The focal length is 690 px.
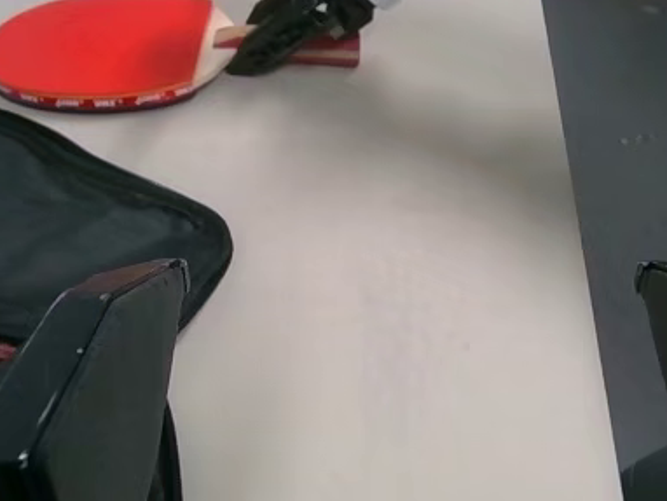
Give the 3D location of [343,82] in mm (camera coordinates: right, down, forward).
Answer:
(7, -109, 446)

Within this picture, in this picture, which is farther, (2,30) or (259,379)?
(2,30)

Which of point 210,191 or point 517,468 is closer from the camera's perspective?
point 517,468

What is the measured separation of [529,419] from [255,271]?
0.142m

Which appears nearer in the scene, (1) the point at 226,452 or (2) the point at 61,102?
(1) the point at 226,452

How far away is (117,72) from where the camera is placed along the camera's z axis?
449 millimetres

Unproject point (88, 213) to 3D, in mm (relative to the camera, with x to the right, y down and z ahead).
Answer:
(-124, -19, 355)

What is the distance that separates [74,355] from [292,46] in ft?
1.304

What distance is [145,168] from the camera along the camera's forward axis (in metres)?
0.391

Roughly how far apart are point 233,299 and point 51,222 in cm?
10.5

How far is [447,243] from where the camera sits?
347mm

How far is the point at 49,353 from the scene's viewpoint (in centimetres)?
6.9

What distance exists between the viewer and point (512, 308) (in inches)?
12.50

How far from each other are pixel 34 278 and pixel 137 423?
266mm

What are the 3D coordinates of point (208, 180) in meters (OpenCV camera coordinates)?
(-0.068, -0.039, 0.383)

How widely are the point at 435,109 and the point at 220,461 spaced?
25.5 cm

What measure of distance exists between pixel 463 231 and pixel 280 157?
0.374 feet

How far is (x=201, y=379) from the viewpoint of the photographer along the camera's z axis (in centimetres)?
29.2

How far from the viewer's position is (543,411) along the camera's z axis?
280 mm

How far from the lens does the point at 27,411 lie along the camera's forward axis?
0.205ft

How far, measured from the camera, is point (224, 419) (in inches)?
10.95
